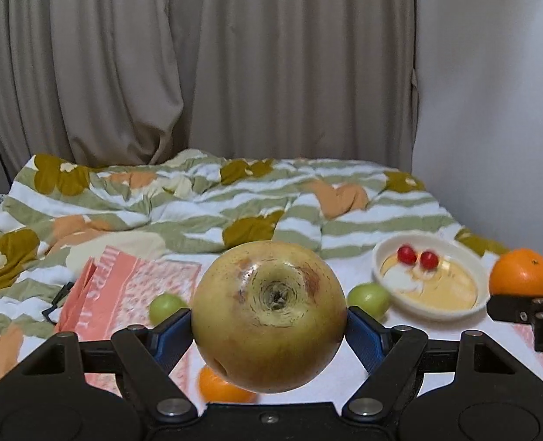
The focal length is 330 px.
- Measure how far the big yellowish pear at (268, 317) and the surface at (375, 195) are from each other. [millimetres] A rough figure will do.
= 1086
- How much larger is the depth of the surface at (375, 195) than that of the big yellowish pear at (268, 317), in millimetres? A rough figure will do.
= 1012
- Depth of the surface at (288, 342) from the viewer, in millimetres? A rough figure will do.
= 112
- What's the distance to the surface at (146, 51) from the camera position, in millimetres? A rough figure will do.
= 1152
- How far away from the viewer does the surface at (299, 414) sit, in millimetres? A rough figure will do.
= 58
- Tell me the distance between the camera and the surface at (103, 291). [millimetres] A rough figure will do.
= 440
